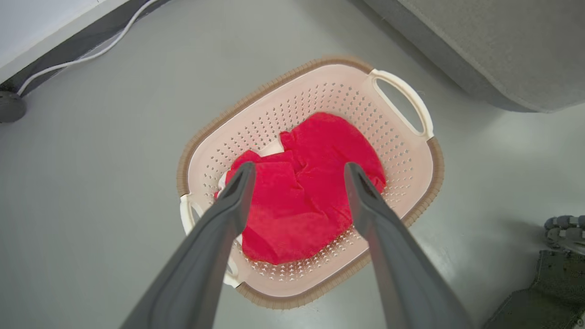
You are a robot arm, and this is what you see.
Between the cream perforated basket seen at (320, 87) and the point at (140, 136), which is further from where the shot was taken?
point at (140, 136)
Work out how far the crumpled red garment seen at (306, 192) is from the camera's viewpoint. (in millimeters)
344
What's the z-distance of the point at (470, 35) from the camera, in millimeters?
296
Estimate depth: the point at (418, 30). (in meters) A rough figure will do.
0.36
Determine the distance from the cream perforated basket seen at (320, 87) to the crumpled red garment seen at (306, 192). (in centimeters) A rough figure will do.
16
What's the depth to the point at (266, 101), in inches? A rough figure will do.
11
